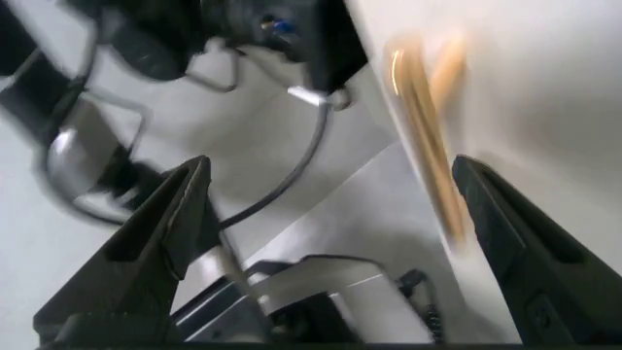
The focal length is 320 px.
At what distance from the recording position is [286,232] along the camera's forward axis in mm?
1064

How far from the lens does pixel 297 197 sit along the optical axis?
979 millimetres

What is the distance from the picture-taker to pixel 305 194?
978 mm
